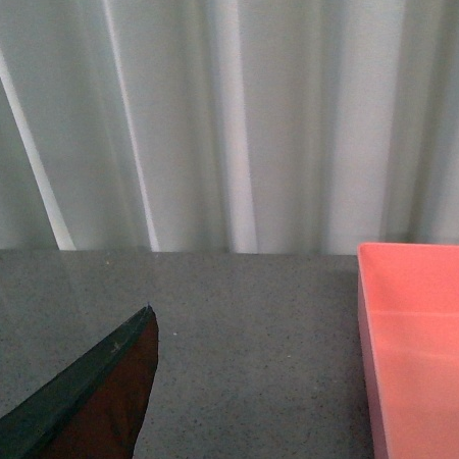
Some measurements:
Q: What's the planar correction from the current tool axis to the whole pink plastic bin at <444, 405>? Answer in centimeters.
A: Right by 15.6 cm / down by 30.0 cm.
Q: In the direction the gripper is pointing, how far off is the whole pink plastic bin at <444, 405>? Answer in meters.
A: About 0.191 m.
